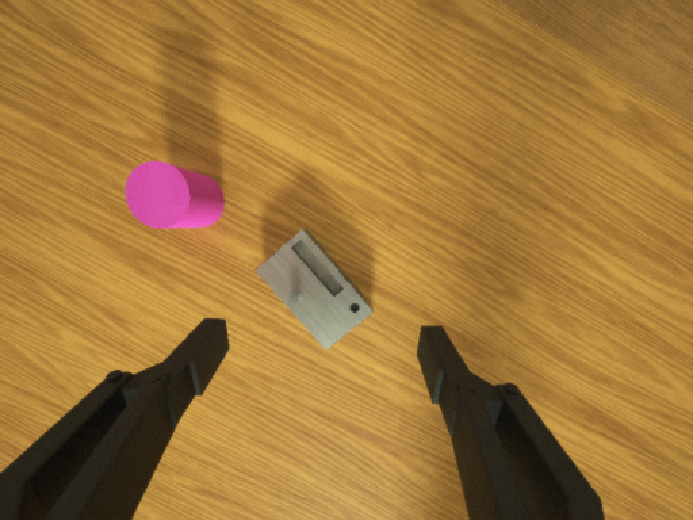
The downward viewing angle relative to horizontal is 82 degrees.
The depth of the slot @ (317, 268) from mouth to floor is 9 mm.
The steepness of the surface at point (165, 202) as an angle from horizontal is 0 degrees.
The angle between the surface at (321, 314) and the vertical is 90 degrees.
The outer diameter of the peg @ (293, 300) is 8 mm.
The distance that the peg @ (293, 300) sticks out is 8 mm.
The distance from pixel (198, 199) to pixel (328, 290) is 105 mm.
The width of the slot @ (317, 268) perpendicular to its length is 10 mm.
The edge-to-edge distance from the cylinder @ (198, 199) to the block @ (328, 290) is 50 mm.
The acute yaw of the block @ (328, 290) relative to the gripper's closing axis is 48 degrees.
